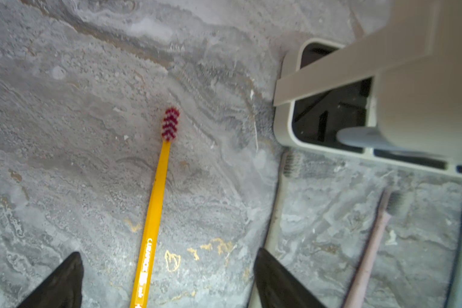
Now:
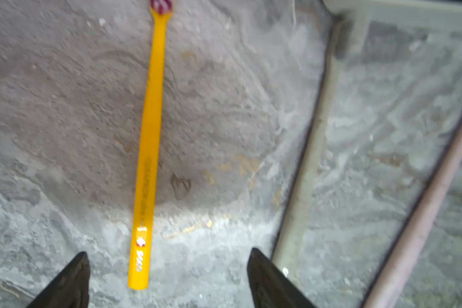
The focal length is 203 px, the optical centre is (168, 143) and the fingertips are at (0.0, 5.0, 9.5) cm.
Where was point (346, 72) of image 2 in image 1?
[293, 183]
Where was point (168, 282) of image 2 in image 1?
out of view
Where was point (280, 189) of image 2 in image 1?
[248, 267]
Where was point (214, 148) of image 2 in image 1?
[200, 232]
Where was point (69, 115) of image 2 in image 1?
[92, 200]
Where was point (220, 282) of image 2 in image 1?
out of view
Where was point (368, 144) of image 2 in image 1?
[312, 235]
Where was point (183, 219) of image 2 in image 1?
[172, 288]
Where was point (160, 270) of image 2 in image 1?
out of view
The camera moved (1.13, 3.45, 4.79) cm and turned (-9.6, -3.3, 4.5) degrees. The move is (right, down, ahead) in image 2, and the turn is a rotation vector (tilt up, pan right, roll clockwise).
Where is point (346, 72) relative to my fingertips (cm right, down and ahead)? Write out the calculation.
Same point in image 1: (293, 183)
Lens distortion: small, but non-square pixels can throw off triangulation
Depth by eye: about 12.3 cm
Right of the camera: about 10.8 cm
Down from the camera: about -4.0 cm
Offset = (right, down, depth) - fingertips = (10.8, -4.0, 12.3) - (0.0, 5.0, 9.5) = (10.8, -9.0, 2.8) cm
Is that point where the fingertips would close? no
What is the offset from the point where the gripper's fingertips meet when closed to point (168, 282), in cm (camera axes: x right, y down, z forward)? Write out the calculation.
Same point in image 1: out of view, so can't triangulate
Depth by eye: about 13.9 cm
Right of the camera: about 0.0 cm
Down from the camera: about 9.0 cm
Offset = (right, down, depth) - fingertips = (0.0, 9.0, 13.9) - (0.0, 5.0, 9.5) = (0.0, 4.0, 4.4) cm
Is that point where the fingertips would close? no
